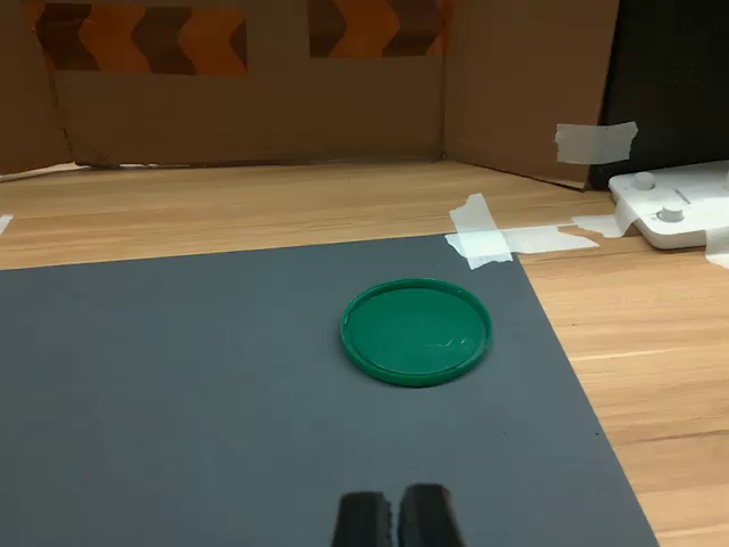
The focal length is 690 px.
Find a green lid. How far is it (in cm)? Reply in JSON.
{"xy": [415, 333], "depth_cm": 40.2}
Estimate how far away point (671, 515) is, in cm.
30.5
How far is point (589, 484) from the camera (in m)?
0.319
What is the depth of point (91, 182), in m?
0.584
